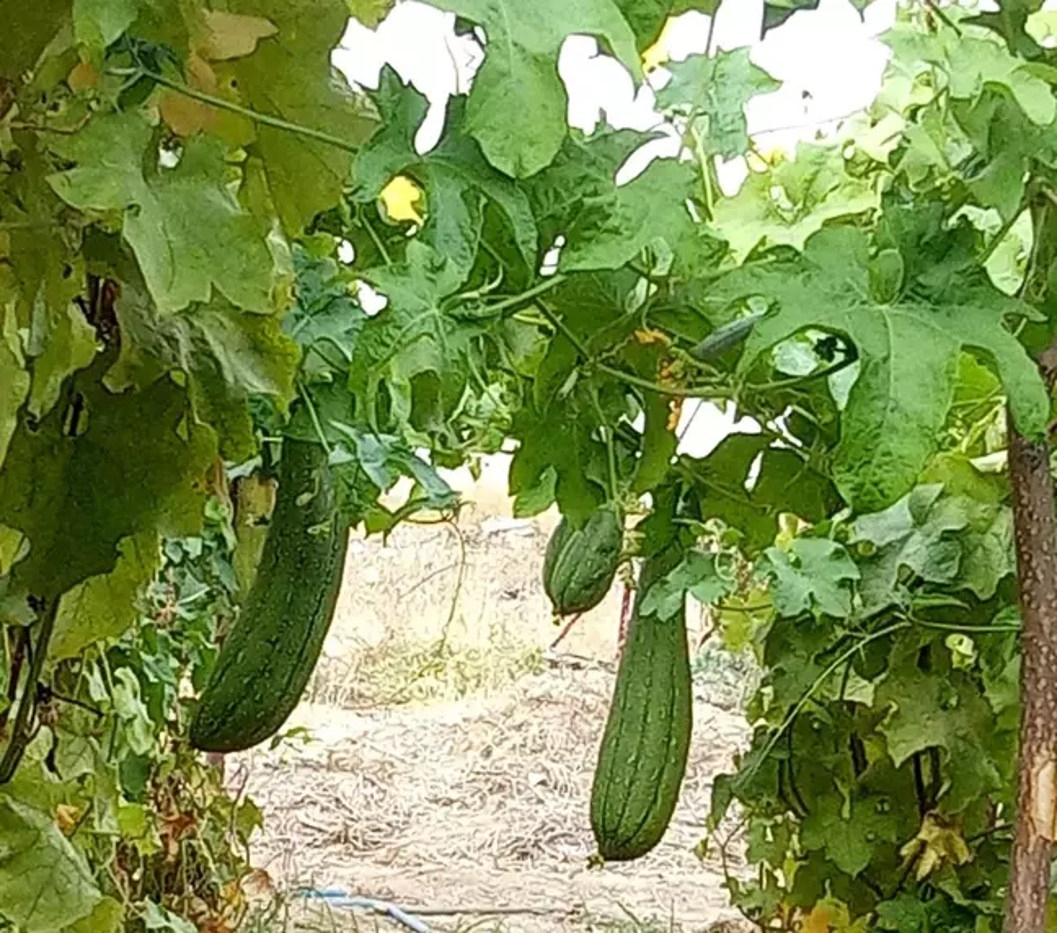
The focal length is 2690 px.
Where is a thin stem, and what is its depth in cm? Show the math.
Location: (250, 113)
Opposite edges: (139, 72), (358, 150)
Span in the image = sqrt((358 - 139)^2 + (150 - 72)^2) = 232 px
Physical span: about 14.9 cm
Depth = focal length * physical span / span in the image = 2690 * 14.9 / 232 = 172.8 cm
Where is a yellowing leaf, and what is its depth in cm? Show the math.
Location: (168, 211)
Opposite edges: (80, 132), (266, 299)
Span in the image = sqrt((266 - 80)^2 + (299 - 132)^2) = 250 px
Physical span: about 14.8 cm
Depth = focal length * physical span / span in the image = 2690 * 14.8 / 250 = 159.2 cm
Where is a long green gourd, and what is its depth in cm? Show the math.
Location: (279, 610)
Opposite edges: (234, 751), (325, 451)
Span in the image = sqrt((325 - 234)^2 + (751 - 451)^2) = 313 px
Physical span: about 32.1 cm
Depth = focal length * physical span / span in the image = 2690 * 32.1 / 313 = 275.9 cm
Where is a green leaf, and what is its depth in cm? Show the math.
Location: (889, 353)
Opposite edges: (746, 268), (1036, 434)
Span in the image = sqrt((1036 - 746)^2 + (434 - 268)^2) = 334 px
Physical span: about 20.9 cm
Depth = focal length * physical span / span in the image = 2690 * 20.9 / 334 = 168.3 cm
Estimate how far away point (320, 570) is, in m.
2.693
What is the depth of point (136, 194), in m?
1.581
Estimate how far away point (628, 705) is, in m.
3.078
